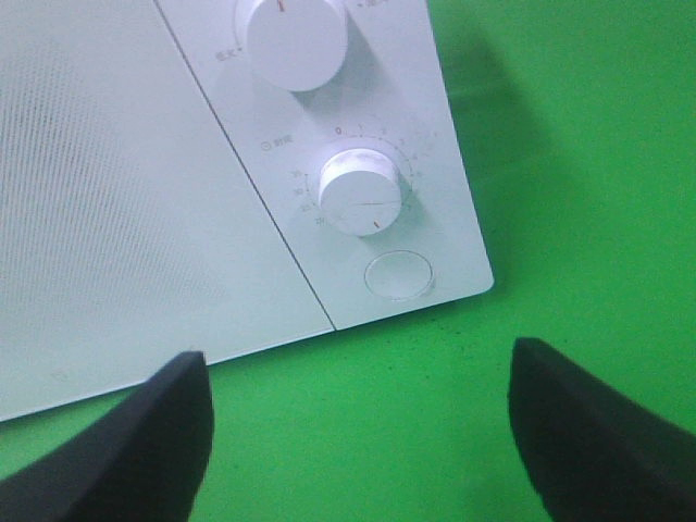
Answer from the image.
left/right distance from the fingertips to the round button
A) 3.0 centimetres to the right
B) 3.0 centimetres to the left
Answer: A) 3.0 centimetres to the right
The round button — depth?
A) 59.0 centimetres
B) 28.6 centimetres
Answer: B) 28.6 centimetres
